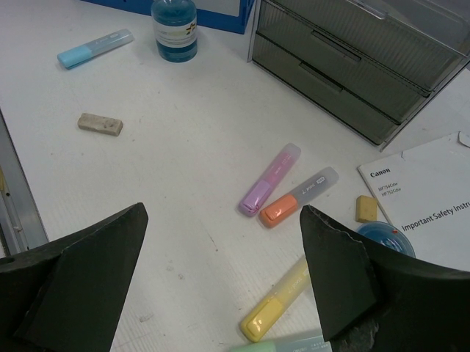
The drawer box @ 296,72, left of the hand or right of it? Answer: Right
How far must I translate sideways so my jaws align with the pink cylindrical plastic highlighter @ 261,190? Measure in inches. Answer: Right by 1.5 in
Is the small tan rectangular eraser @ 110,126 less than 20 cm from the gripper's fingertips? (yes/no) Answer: No
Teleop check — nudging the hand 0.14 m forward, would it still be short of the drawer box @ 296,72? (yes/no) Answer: Yes
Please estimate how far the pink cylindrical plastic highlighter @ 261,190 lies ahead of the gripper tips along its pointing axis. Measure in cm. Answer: 12.9 cm
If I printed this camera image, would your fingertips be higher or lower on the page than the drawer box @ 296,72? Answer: Lower
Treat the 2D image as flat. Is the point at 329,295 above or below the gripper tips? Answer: Below
